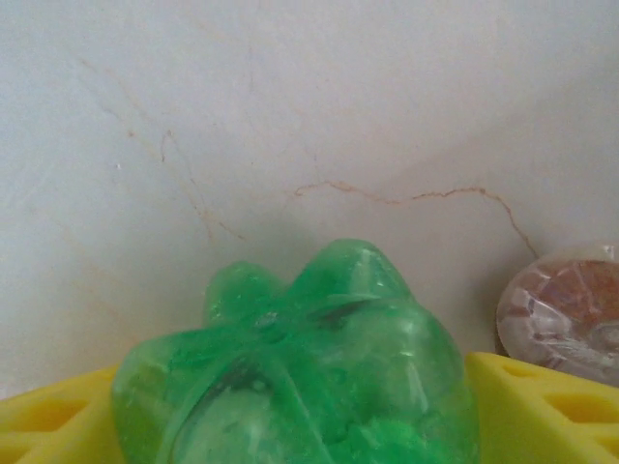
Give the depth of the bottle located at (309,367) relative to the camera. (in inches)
2.6 inches

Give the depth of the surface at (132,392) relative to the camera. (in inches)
2.9 inches

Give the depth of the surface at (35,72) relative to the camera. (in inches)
3.1 inches

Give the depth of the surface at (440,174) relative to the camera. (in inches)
4.6 inches

